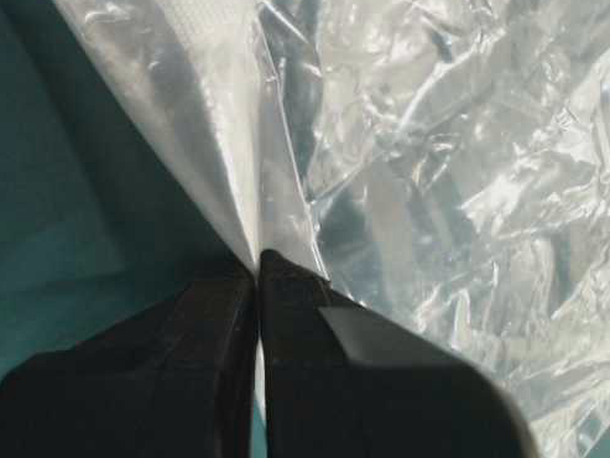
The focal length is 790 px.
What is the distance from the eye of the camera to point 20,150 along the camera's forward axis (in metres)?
0.13

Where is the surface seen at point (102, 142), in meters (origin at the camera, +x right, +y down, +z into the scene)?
(-0.040, -0.017, 0.154)

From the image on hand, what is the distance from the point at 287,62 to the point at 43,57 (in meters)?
0.05

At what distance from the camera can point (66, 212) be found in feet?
0.44

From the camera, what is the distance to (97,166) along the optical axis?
144 millimetres

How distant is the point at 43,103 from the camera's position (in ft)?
0.42

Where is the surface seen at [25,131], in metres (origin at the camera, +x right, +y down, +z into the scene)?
(-0.046, -0.016, 0.127)

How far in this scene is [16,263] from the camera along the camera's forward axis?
13.1 centimetres

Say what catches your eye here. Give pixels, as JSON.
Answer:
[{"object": "film", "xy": [453, 130]}]

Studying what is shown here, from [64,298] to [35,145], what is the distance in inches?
1.15

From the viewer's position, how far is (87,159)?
13.8 centimetres

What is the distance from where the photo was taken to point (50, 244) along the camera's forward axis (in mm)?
133

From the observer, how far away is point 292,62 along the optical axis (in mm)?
170
